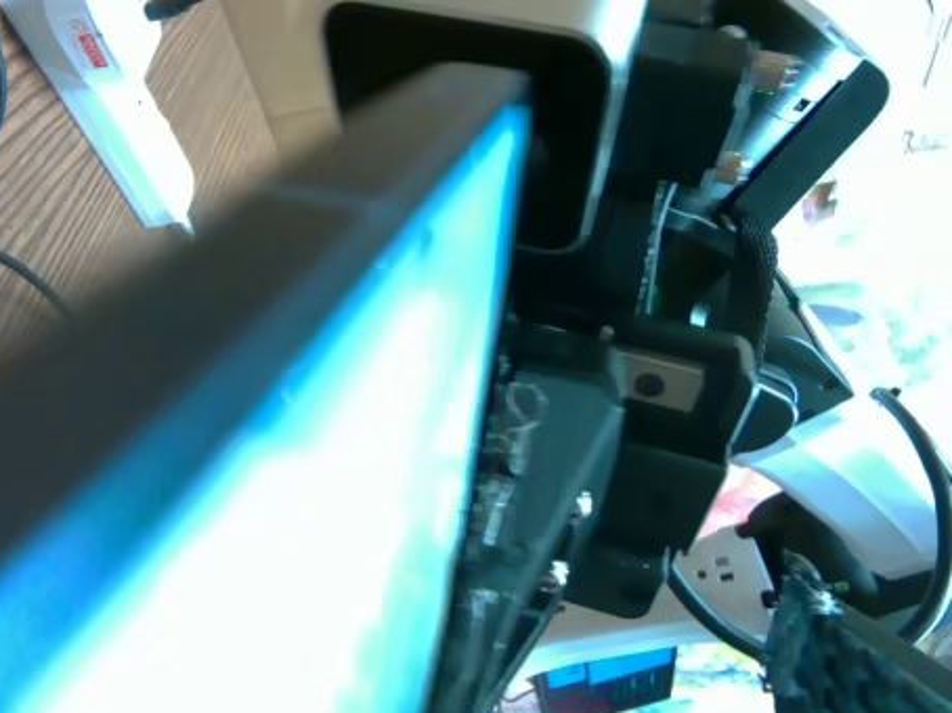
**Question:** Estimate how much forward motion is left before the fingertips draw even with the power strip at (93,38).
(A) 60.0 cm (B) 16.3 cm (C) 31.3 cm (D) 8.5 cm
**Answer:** C

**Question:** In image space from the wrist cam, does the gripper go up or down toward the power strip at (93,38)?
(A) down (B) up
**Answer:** B

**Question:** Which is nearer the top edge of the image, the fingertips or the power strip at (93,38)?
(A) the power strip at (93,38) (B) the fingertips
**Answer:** A

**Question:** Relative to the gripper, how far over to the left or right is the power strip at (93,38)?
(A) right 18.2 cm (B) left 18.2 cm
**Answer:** B

